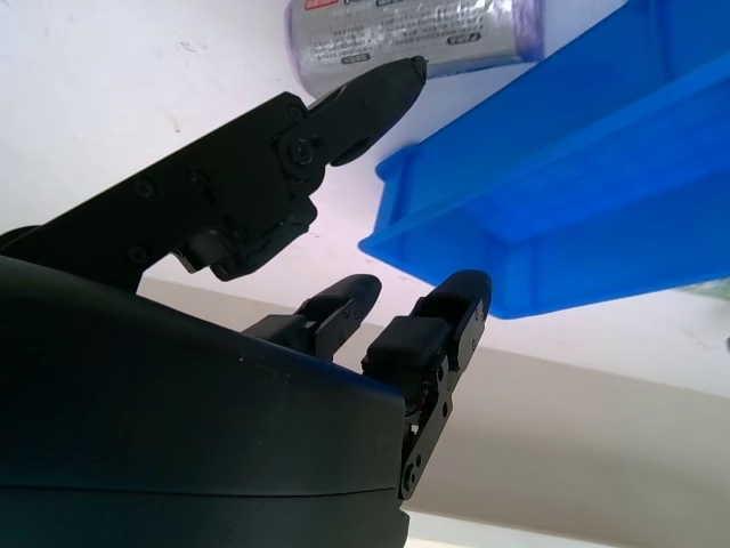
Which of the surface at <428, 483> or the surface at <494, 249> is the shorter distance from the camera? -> the surface at <494, 249>
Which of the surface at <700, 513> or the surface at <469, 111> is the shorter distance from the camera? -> the surface at <469, 111>
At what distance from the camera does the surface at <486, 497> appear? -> 0.567 meters
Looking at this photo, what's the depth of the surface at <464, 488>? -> 0.569 meters
